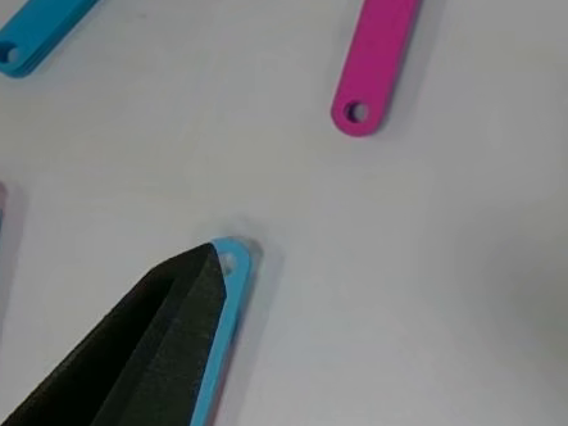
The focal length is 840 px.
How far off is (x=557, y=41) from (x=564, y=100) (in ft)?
0.082

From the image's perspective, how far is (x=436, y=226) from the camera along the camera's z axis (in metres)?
0.325

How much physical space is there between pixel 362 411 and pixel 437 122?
4.64 inches

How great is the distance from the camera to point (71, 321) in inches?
14.00

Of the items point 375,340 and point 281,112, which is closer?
point 375,340

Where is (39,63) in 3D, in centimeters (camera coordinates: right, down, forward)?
(-9.7, -6.0, 38.5)

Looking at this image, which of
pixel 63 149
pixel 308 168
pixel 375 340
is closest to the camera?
pixel 375 340

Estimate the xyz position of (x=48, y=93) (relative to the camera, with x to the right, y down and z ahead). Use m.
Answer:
(-0.093, -0.048, 0.381)

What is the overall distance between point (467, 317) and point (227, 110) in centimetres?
12.9

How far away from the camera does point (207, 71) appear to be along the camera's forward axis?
0.365 meters

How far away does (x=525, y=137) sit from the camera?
0.324 m

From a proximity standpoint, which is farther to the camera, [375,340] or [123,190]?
[123,190]

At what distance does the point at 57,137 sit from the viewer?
0.376 m

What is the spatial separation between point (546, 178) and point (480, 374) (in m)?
0.081

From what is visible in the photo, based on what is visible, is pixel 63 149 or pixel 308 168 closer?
pixel 308 168

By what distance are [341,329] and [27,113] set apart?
16.0cm

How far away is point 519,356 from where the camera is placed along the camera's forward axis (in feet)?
0.999

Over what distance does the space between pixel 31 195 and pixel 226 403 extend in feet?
0.388

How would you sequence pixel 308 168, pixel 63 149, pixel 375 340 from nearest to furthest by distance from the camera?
pixel 375 340 < pixel 308 168 < pixel 63 149

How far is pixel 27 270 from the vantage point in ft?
1.198

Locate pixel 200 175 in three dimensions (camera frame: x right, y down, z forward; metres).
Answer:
(-0.031, -0.014, 0.356)

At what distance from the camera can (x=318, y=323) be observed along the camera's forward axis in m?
0.329

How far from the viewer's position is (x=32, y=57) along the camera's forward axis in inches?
14.93
